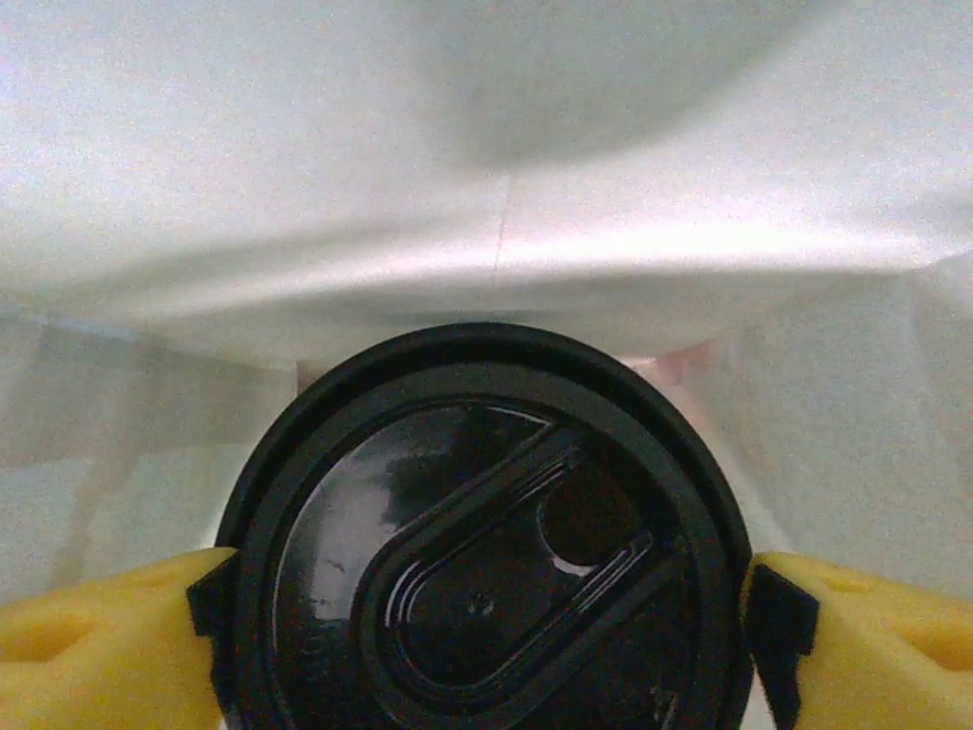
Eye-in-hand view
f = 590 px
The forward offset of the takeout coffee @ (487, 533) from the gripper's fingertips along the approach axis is 13 mm.
